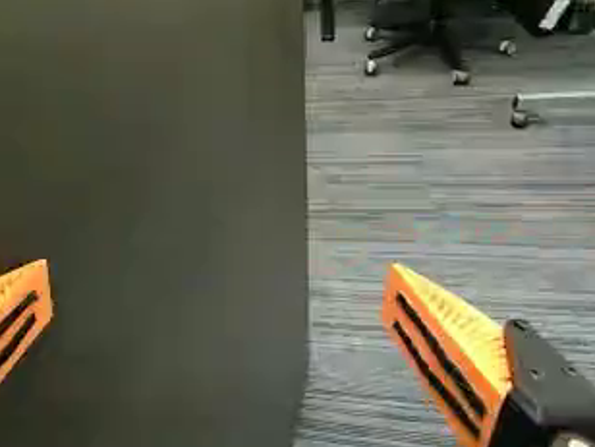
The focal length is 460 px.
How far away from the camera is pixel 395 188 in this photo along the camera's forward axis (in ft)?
5.219

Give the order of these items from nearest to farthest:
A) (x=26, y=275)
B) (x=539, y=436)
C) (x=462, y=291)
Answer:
(x=539, y=436)
(x=26, y=275)
(x=462, y=291)

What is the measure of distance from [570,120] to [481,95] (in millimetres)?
312

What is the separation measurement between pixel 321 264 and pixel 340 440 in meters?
0.469

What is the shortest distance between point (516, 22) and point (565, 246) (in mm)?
1583

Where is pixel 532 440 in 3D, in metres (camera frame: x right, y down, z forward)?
(0.053, 0.049, 0.126)

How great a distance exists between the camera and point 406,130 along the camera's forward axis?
1830mm

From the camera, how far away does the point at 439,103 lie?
1.961m

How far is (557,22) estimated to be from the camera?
2.365m

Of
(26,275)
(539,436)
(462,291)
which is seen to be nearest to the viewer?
(539,436)

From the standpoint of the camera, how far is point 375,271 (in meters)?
1.350

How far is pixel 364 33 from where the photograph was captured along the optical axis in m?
2.507

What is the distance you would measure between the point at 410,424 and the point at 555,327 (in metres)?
0.432

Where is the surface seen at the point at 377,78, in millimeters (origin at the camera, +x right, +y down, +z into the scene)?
(352, -662, 2140)

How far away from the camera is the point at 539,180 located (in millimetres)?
1607

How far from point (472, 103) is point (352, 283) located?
1.043 meters

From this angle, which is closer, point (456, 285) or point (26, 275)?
point (26, 275)

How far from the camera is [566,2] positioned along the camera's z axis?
2245mm

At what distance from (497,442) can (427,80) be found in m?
2.146

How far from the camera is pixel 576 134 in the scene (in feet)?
5.831

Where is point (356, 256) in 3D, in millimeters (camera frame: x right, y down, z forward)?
(156, 87, 1389)

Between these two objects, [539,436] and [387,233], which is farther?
[387,233]
